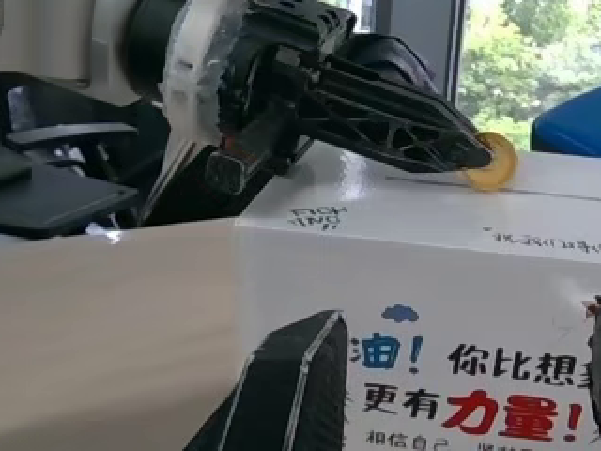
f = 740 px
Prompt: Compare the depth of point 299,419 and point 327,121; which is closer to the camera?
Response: Point 299,419

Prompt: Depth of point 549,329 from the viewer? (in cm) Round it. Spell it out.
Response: Twenty-three centimetres

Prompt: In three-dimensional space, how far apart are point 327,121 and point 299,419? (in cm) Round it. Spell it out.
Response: Twenty-two centimetres

